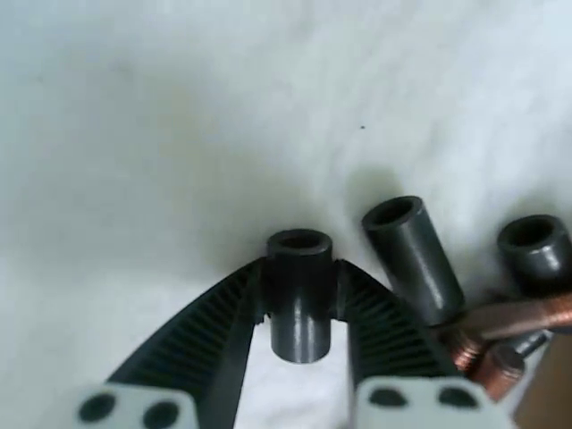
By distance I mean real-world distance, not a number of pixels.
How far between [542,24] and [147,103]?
0.118 metres

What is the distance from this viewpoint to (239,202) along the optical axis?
12.3cm

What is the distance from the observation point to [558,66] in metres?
0.125

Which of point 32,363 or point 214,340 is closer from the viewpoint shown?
point 214,340

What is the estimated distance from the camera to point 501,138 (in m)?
0.129

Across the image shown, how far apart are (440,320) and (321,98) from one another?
7.8 centimetres

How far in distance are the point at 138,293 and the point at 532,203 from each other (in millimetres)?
131

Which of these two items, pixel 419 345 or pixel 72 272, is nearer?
pixel 419 345

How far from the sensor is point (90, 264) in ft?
0.394

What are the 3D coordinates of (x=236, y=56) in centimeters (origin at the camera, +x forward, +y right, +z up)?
(11.1, -1.6, 4.3)

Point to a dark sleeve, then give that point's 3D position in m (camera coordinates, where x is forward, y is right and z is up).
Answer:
(299,322), at (0.118, 0.001, -0.031)

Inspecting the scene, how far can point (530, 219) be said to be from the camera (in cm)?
13.2

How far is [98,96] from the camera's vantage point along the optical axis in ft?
0.357

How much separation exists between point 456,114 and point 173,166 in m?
0.087

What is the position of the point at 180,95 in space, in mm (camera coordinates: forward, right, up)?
(112, -32, 33)

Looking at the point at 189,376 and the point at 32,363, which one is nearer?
the point at 189,376

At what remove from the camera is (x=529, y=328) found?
12.4 cm

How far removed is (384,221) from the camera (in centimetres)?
12.6
